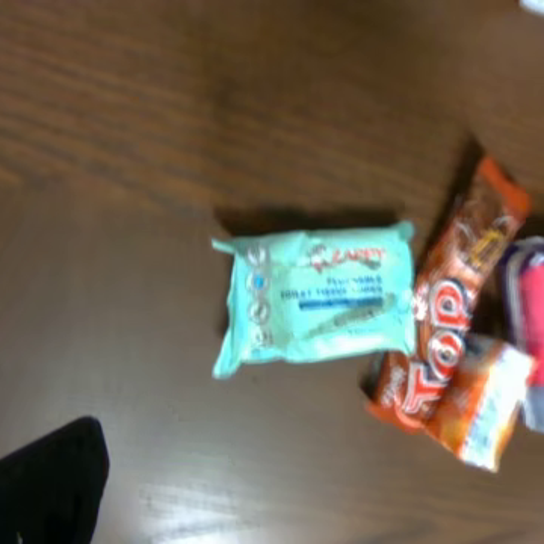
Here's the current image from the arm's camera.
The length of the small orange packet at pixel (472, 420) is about 2.8 inches.
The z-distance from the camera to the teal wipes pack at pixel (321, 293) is 11.0 inches.
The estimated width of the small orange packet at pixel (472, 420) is 1.7 inches.
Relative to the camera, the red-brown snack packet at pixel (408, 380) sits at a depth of 12.0 inches.
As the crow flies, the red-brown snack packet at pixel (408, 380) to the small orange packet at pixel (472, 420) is 1.7 inches.
